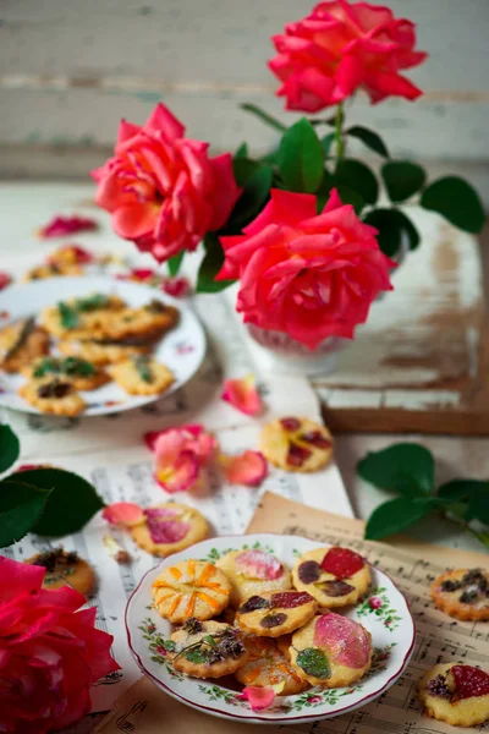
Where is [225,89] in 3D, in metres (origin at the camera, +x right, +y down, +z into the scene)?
(-0.04, -0.57, 1.91)

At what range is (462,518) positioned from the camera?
1.05m

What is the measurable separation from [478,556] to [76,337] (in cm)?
64

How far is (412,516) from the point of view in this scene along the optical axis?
40.0 inches

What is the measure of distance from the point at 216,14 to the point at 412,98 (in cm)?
83

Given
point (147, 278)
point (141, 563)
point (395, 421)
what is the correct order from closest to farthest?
point (141, 563) → point (395, 421) → point (147, 278)

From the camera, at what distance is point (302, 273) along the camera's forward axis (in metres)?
1.02

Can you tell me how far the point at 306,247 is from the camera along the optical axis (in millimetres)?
968

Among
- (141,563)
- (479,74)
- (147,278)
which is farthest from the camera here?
(479,74)

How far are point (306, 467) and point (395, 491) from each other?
0.11m

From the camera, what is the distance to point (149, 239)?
1.09 m

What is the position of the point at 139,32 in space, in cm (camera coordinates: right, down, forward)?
(-21, -68, 188)

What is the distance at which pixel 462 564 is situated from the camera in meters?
1.01

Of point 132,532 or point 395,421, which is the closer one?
point 132,532

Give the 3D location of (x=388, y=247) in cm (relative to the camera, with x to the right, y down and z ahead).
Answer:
(20, -16, 126)

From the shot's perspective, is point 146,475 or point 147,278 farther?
point 147,278

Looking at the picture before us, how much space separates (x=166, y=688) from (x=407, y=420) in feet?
1.98

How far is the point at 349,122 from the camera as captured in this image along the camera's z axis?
1.92 m

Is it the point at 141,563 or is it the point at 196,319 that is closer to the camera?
the point at 141,563

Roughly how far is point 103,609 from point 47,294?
2.03 ft

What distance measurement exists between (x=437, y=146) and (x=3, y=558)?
150 cm

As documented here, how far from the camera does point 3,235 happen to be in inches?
65.9

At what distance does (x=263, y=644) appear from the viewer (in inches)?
32.7
